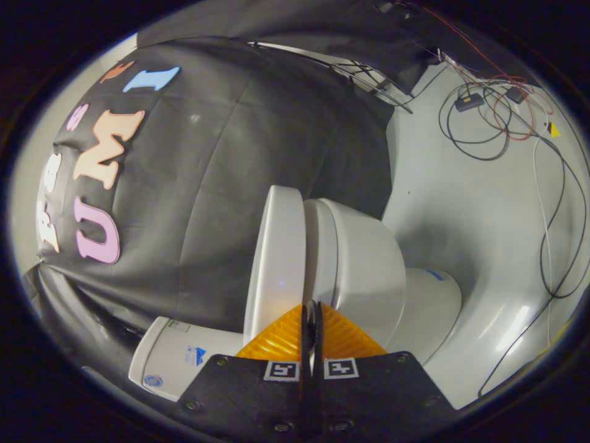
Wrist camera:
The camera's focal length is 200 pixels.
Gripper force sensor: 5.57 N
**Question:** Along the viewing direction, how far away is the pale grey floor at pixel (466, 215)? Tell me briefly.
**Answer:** Estimated at 15.4 inches.

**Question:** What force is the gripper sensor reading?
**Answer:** The gripper force sensor reads 5.57 N.

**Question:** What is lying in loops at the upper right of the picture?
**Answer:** Black and red cables

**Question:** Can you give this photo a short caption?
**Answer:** Gripper facing a small white toilet

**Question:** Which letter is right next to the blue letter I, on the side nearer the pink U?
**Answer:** The orange M

